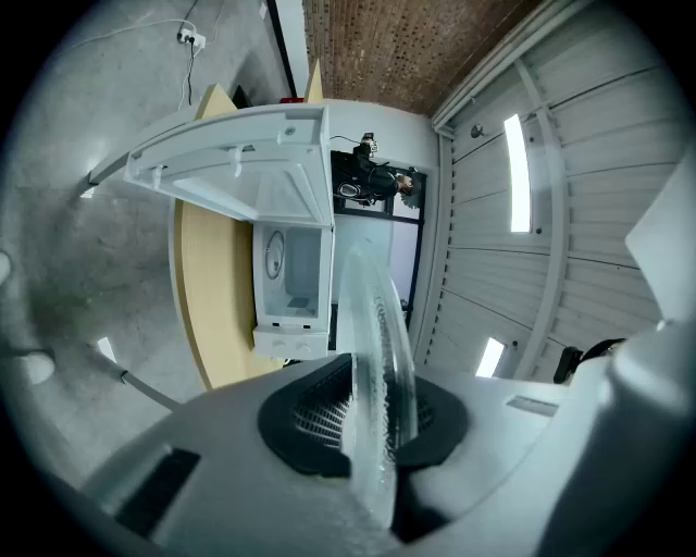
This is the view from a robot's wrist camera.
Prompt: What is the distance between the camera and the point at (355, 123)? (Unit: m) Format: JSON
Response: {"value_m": 2.1}

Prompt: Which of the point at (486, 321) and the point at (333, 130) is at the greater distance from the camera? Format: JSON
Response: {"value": "point at (333, 130)"}

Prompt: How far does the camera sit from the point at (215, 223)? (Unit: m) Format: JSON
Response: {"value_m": 0.3}

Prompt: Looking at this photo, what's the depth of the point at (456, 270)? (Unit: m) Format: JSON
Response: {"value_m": 2.3}

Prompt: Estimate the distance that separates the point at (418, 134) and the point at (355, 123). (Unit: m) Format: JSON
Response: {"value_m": 1.1}

